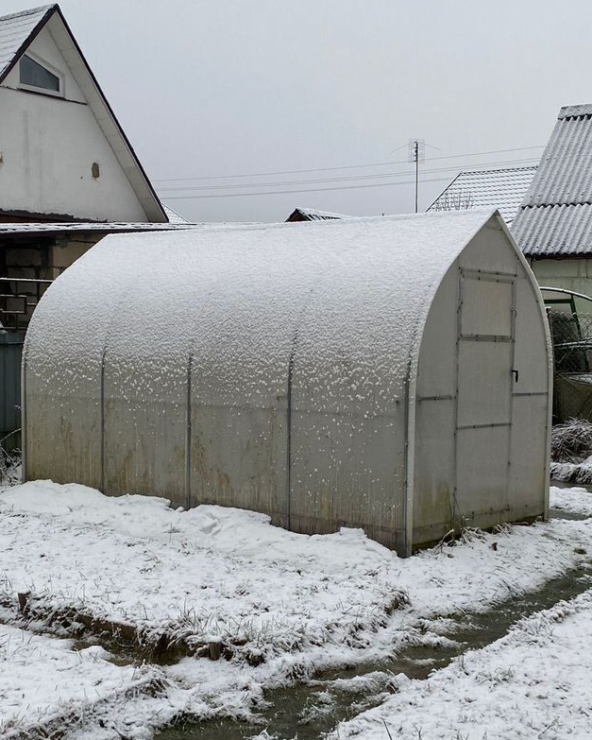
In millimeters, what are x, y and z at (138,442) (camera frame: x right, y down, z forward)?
(-1580, 729, 10088)

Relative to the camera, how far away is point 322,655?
601cm

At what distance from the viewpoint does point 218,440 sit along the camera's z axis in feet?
30.9

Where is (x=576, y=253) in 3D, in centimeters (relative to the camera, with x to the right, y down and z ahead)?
(468, -194, 1670)

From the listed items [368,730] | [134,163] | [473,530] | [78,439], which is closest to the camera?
[368,730]

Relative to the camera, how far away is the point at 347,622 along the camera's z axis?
21.1 feet

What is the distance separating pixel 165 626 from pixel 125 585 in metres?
1.13

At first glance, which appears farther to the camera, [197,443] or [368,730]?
[197,443]

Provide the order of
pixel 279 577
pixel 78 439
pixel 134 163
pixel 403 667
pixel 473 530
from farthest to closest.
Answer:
pixel 134 163, pixel 78 439, pixel 473 530, pixel 279 577, pixel 403 667

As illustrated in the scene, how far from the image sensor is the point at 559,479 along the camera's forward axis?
1298 cm

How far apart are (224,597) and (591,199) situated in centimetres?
1324

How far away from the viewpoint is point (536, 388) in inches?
392

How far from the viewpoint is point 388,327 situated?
841 cm

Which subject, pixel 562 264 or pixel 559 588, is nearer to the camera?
pixel 559 588

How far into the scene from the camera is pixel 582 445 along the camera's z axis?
13.9 meters

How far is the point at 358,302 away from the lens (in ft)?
28.7

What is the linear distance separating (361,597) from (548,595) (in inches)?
63.1

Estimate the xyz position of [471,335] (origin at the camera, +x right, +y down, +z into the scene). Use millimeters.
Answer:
(1580, -314, 9007)

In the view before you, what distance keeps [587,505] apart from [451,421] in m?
3.25

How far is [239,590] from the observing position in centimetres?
717

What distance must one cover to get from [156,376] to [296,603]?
3725mm

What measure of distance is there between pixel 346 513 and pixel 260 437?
1.12 m

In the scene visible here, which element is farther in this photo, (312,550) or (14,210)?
(14,210)
